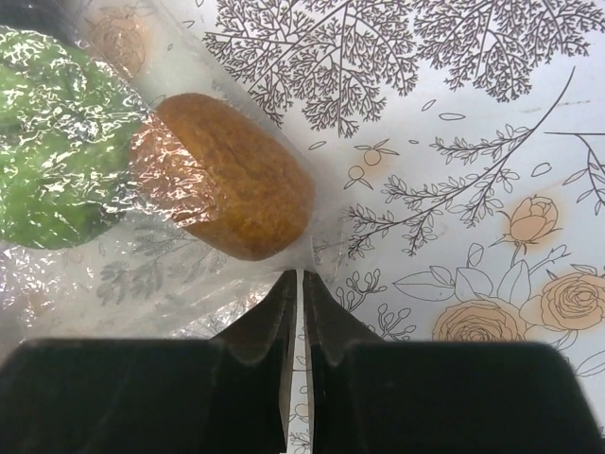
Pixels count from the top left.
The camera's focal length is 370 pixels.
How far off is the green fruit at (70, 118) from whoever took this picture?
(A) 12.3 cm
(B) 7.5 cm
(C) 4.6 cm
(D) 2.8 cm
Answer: A
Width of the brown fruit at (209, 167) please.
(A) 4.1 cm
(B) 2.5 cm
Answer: A
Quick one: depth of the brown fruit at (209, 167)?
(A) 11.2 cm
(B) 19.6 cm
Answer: A
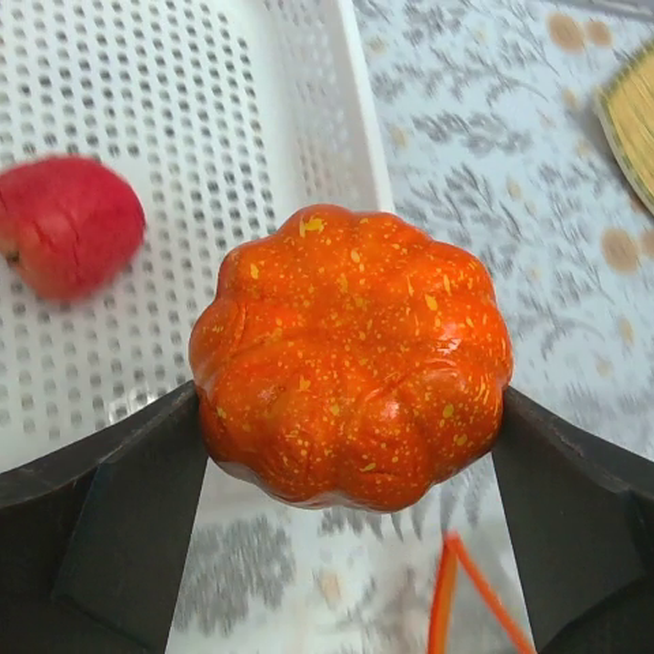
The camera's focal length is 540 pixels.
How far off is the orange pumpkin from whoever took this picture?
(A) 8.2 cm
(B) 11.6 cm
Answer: B
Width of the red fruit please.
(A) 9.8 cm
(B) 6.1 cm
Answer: B
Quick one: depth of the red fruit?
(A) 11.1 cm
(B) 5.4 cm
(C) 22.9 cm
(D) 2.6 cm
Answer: C
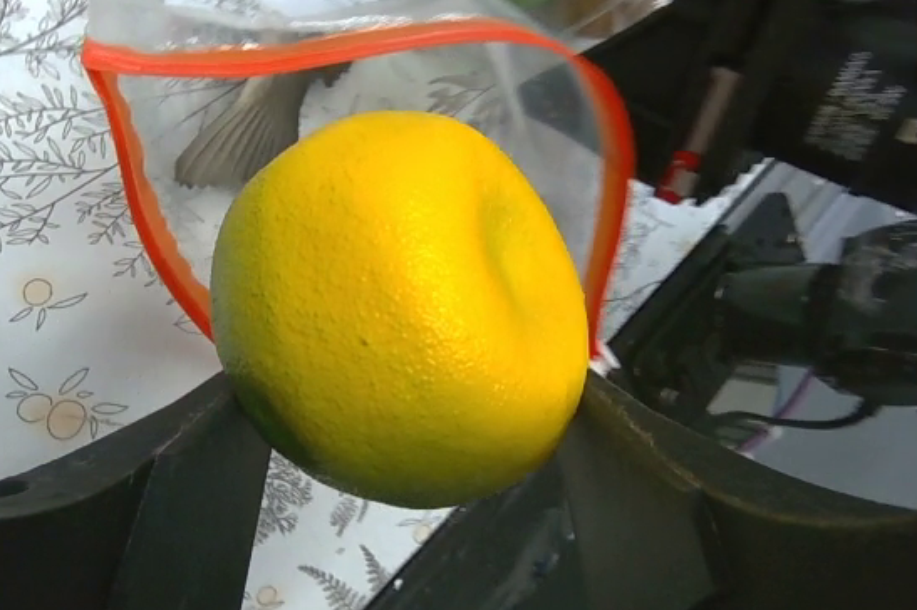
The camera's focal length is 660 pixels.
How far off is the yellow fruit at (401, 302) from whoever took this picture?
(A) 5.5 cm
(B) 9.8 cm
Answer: B
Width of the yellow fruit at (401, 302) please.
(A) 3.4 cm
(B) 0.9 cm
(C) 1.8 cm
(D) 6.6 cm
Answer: D
